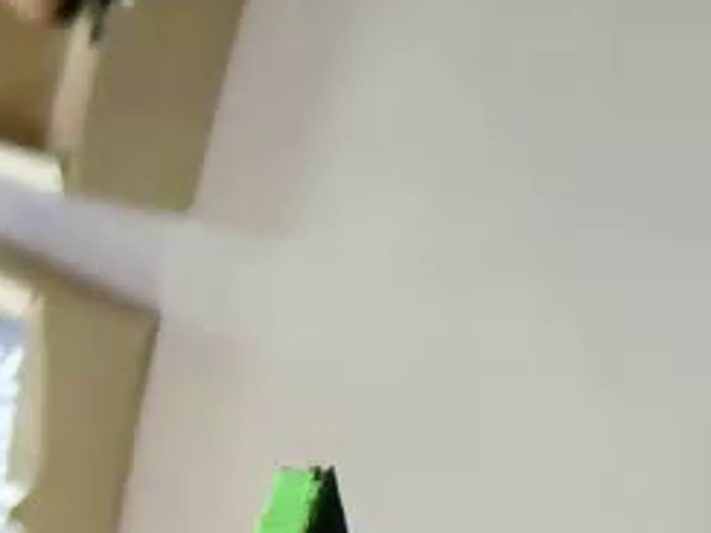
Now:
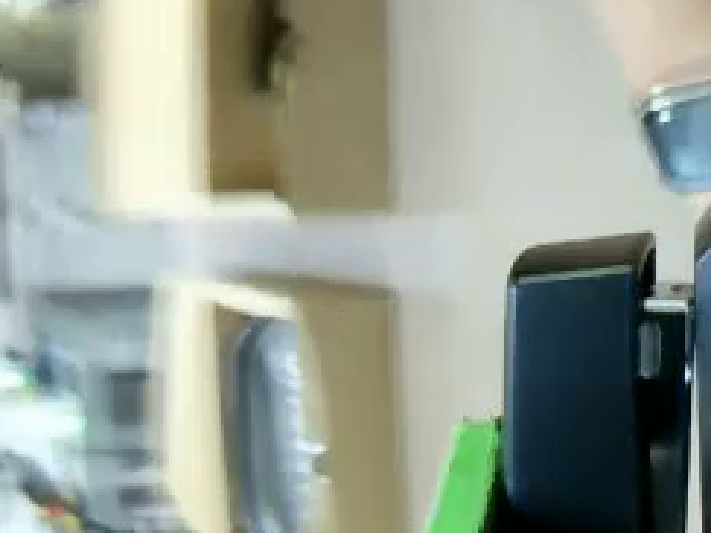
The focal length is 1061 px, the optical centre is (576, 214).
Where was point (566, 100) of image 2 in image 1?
[485, 155]
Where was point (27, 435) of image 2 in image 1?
out of view
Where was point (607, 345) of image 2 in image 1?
moved
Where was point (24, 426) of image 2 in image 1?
out of view
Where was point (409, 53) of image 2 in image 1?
[262, 25]
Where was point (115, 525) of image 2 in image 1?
out of view
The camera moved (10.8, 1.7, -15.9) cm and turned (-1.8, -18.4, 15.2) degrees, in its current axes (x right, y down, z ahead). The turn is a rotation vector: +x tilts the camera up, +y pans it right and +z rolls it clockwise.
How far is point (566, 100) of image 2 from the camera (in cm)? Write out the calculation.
Same point in image 1: (485, 155)
Lens distortion: small
Corrected for the turn = (485, 155) rotated by (1.8, 18.4, -15.2) degrees = (809, 100)
Parallax in x = 809 − 566 = 243 px
Pixels from centre = 809 − 576 = 233 px
Depth = (focal length × move right − pixels from centre × move ahead) ÷ parallax = (1061 × 10.8 − 233 × (-15.9)) ÷ 243 = (11458.8 − (-3704.7)) ÷ 243 = 15163.5 ÷ 243 = 62.4 cm
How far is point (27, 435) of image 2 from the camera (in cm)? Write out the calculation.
Same point in image 1: out of view, so can't triangulate
Depth by eye ≈ 220.8 cm
